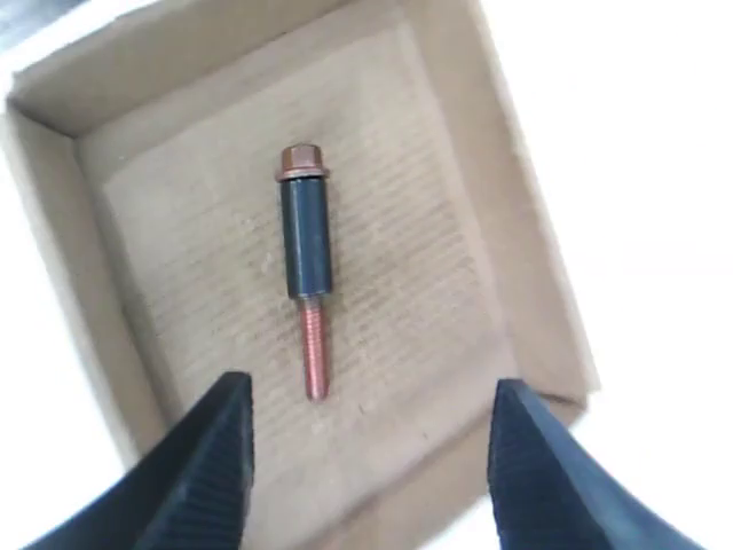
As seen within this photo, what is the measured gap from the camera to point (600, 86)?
0.205m

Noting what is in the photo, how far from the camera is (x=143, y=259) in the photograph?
0.209 metres

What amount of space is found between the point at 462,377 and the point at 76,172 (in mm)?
170

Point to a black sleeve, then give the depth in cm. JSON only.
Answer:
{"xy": [306, 275], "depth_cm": 20.8}

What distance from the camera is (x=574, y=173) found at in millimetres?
207

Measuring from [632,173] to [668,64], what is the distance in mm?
42

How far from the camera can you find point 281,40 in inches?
8.41

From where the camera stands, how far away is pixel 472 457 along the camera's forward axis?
0.237 m

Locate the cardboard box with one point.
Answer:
(527, 298)

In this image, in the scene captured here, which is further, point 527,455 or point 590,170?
point 590,170

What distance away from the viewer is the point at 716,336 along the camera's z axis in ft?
0.750

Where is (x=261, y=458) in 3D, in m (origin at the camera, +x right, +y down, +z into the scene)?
(-0.042, 0.082, 0.225)

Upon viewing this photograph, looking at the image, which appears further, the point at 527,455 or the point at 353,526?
the point at 353,526

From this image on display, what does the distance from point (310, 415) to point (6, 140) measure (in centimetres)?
14.3

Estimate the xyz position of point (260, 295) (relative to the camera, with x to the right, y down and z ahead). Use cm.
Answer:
(-4.1, 1.7, 21.9)

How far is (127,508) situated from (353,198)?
6.12 inches

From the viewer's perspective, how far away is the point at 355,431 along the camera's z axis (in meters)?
0.232

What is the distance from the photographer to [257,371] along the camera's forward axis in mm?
221
